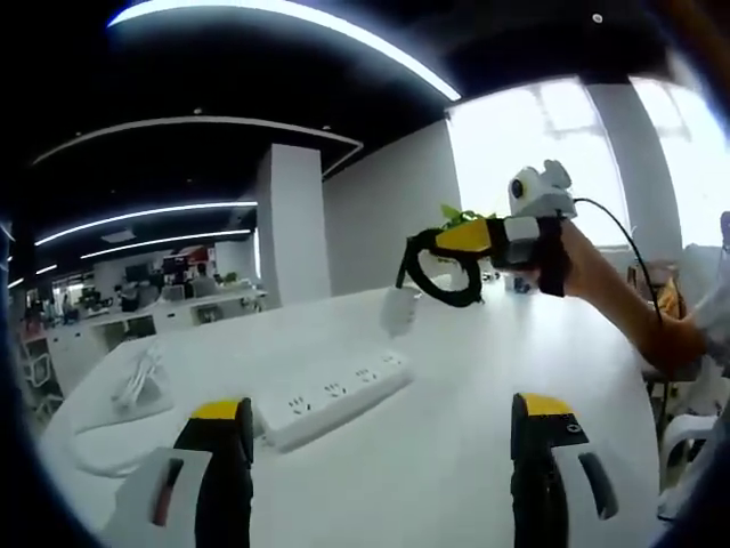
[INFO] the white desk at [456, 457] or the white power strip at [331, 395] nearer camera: the white desk
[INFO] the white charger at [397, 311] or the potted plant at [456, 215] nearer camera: the white charger
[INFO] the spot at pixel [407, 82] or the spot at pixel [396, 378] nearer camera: the spot at pixel [396, 378]
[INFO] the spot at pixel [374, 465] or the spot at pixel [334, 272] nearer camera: the spot at pixel [374, 465]
